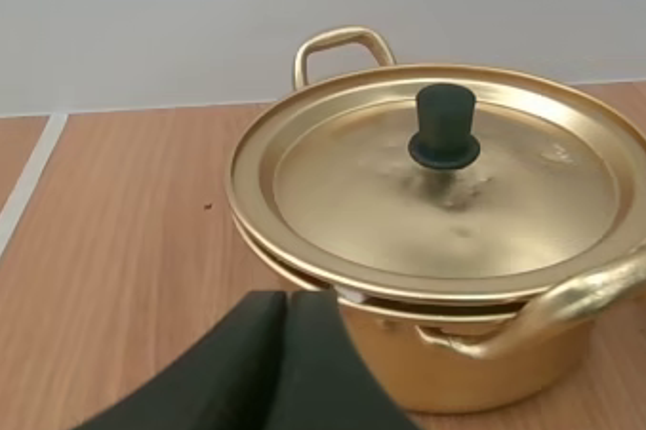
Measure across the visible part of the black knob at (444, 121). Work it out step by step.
Physical size: about 3.3 cm
Edges: (444, 84), (444, 172)
Size in the image = 172 - 84 = 88 px
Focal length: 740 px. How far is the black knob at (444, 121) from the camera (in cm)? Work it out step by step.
Distance = focal length * physical size / size in the image = 740 * 3.3 / 88 = 27.8 cm
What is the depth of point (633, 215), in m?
0.255
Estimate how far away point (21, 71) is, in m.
0.464
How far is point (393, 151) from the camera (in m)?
0.291
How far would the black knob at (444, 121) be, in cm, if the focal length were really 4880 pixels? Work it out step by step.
Distance = focal length * physical size / size in the image = 4880 * 3.3 / 88 = 183.0 cm
